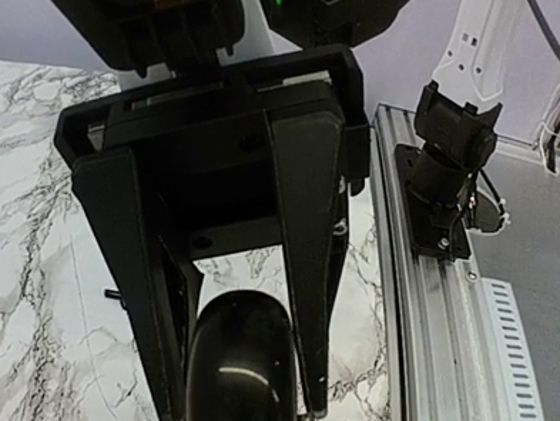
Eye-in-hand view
In this picture, how far from the camera is the surface at (483, 77) in cm? Just the number. 41.5
Please verify whether the lens is less than 30 cm from the surface at (384, 103). No.
What distance is the surface at (151, 70) from the camera at in cm? Just the number. 14.4
I'd like the distance from the camera to the surface at (77, 234). (Unit: cm) Just the number. 42.0
